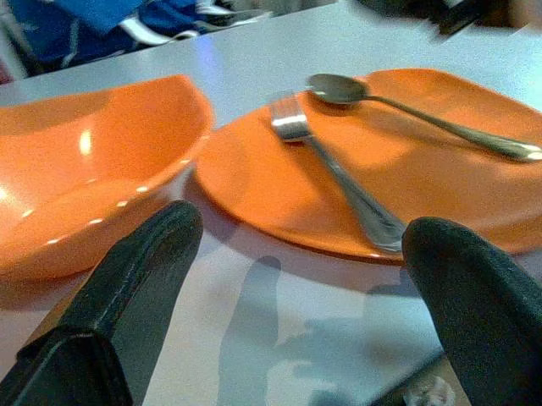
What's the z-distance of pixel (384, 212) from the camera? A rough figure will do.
It's 6 in away.

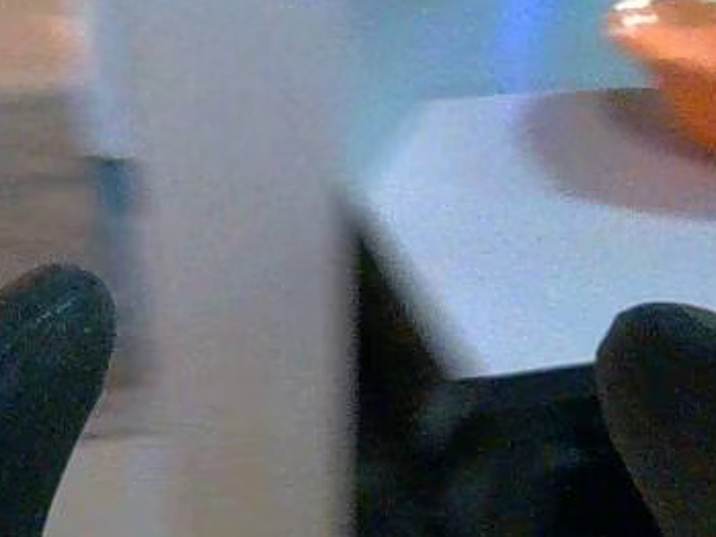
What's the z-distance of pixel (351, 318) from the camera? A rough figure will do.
It's 16 in away.

